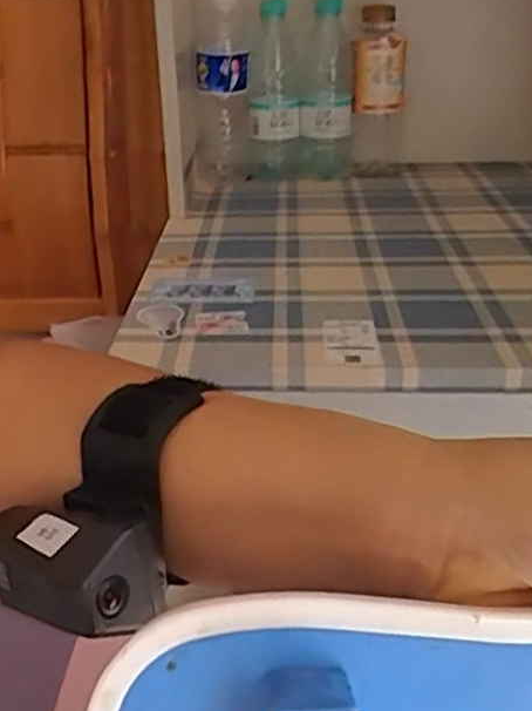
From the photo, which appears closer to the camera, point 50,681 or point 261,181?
point 50,681

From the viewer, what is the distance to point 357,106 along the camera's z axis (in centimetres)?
97.0

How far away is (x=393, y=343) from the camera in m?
0.587

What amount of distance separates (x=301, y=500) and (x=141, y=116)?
2.600ft

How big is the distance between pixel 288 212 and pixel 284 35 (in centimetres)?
25.9

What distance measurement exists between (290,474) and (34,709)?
0.478m

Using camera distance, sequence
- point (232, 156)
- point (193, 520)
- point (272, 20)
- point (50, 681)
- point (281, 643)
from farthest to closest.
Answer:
point (232, 156), point (272, 20), point (50, 681), point (193, 520), point (281, 643)

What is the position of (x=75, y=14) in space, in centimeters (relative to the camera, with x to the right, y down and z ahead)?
(-23.2, -41.5, 92.5)

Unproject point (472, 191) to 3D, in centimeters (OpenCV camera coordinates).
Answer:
(24.4, -19.4, 93.1)

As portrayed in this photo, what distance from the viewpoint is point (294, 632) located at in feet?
0.658

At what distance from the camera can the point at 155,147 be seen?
37.08 inches

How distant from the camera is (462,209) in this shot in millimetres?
869

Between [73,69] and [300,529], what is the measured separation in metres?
0.853

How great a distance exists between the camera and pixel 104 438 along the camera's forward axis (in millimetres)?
268

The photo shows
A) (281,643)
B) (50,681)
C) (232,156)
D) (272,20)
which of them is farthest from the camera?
(232,156)

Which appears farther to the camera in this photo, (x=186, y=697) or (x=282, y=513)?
(x=282, y=513)

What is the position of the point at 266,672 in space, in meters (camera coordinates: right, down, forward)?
(0.000, 0.079, 0.202)

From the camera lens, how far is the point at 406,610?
0.665 feet

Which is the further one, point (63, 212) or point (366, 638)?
point (63, 212)

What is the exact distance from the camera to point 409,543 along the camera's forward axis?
221 mm

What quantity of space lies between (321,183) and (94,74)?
1.028ft

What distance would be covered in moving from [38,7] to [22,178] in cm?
21.1

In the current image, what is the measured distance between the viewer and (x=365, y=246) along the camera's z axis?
2.562 feet
